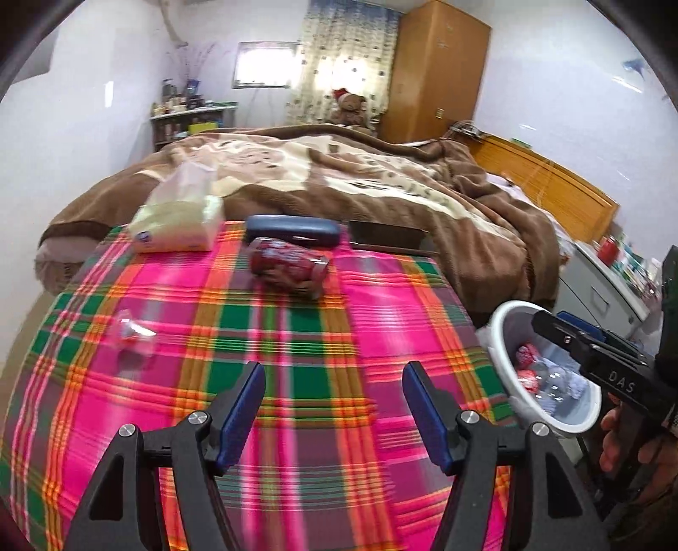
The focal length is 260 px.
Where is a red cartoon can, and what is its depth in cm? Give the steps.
Location: (295, 268)
Edge pixels: (279, 287), (293, 244)
Size in pixels = sqrt((293 - 279)**2 + (287 - 244)**2) = 45 px
Physical size ~ 4.9 cm
Distance from the camera = focal length * physical size / size in pixels = 260 * 4.9 / 45 = 28.3 cm
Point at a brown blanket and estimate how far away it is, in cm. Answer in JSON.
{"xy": [498, 246], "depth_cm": 68.8}
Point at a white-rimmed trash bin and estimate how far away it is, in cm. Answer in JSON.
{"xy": [509, 326], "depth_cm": 36.4}
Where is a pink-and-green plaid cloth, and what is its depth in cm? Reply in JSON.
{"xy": [335, 469], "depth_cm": 16.4}
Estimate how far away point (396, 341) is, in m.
0.267
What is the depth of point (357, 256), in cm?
37.0
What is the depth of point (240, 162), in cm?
84.9
